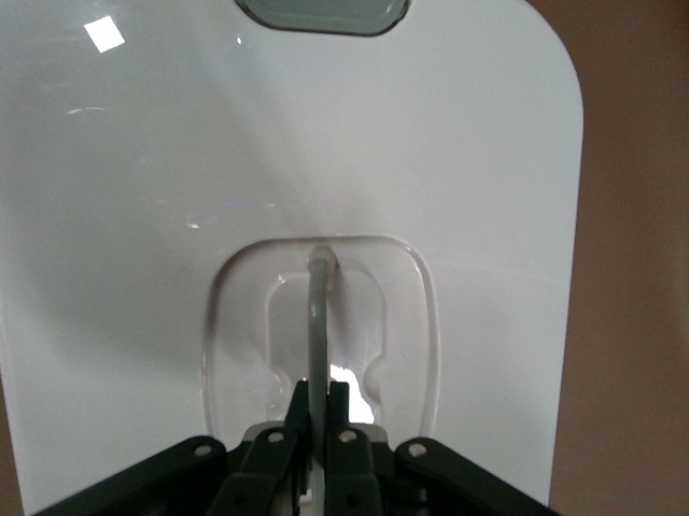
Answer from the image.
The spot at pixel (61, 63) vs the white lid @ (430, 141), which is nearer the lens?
spot at pixel (61, 63)
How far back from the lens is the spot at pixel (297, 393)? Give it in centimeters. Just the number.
14.9
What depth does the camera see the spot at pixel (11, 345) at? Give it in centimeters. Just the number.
13.7
